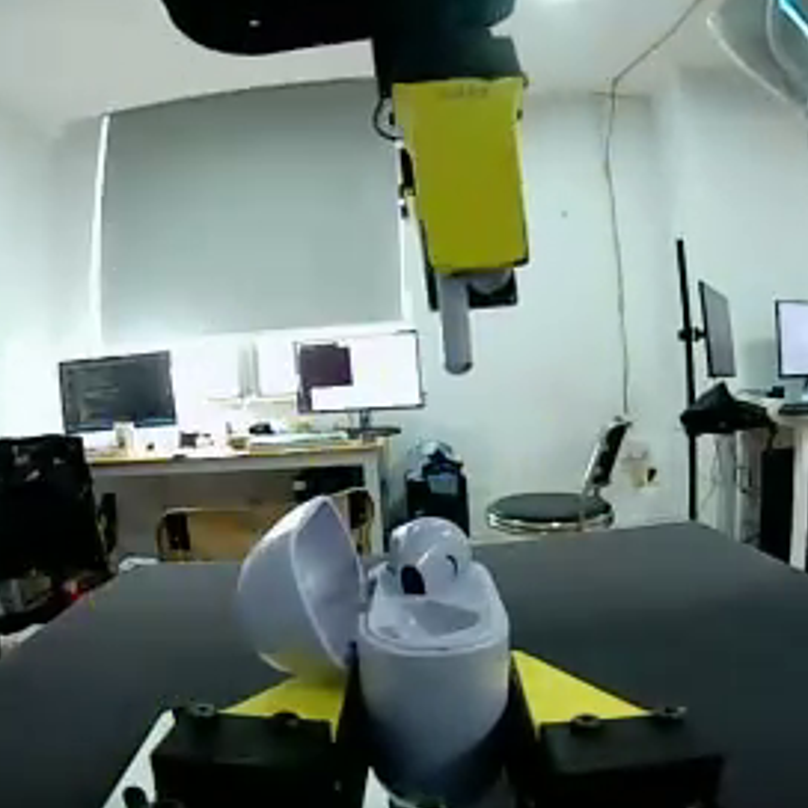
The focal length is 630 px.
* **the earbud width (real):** 1.4cm
